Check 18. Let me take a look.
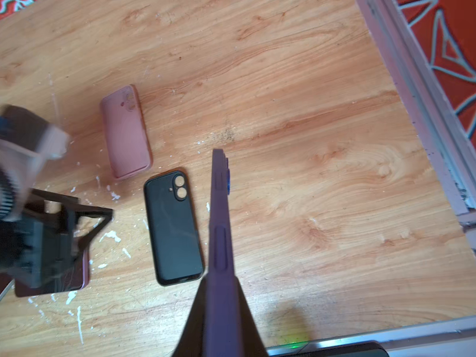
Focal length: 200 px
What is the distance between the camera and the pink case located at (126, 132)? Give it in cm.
33 cm.
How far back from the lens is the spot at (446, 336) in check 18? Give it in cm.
25 cm.
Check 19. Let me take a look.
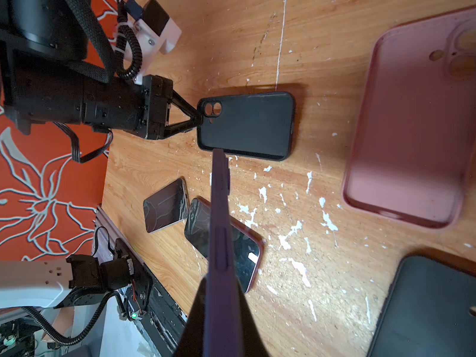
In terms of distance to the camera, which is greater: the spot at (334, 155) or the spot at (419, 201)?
The spot at (334, 155).
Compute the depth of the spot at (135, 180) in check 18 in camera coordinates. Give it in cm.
32 cm.
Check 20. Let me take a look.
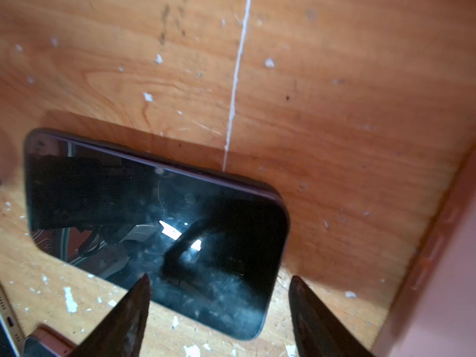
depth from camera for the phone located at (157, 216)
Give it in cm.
10 cm.
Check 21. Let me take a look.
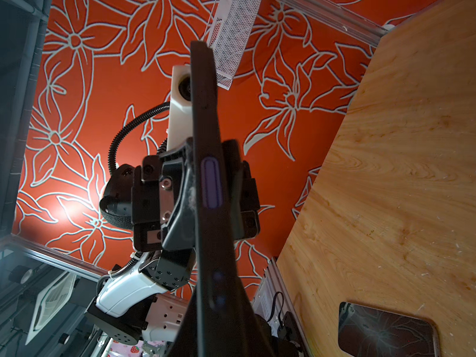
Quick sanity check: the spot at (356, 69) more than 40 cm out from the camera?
Yes.
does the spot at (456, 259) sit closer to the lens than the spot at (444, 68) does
Yes.
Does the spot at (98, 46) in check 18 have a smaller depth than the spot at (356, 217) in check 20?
No.
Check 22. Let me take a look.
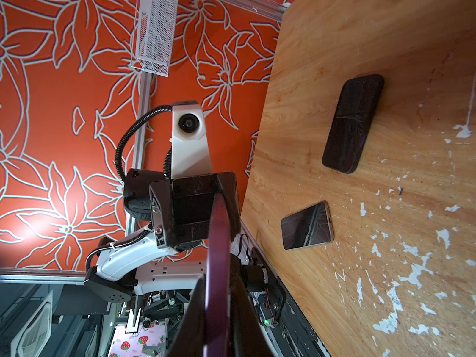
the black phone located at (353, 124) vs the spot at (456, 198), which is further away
The black phone located at (353, 124).
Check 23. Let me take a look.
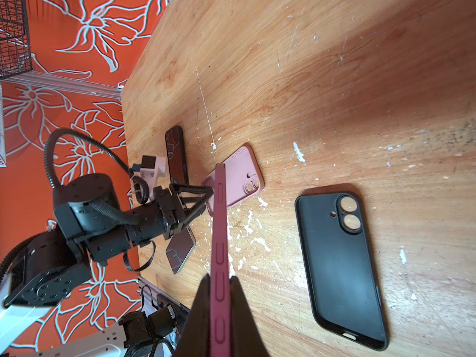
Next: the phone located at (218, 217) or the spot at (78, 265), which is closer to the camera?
The phone located at (218, 217).
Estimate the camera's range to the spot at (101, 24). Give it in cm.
51 cm.
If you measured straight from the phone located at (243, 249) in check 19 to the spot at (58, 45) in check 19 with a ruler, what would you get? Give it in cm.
27 cm.
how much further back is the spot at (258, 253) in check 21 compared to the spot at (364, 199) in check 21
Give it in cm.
31 cm.
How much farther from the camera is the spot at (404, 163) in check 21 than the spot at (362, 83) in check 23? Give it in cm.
18 cm.
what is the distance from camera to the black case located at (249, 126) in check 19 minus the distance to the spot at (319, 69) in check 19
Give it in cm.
4 cm.
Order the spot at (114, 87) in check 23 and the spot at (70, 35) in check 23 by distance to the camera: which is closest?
The spot at (70, 35) in check 23.
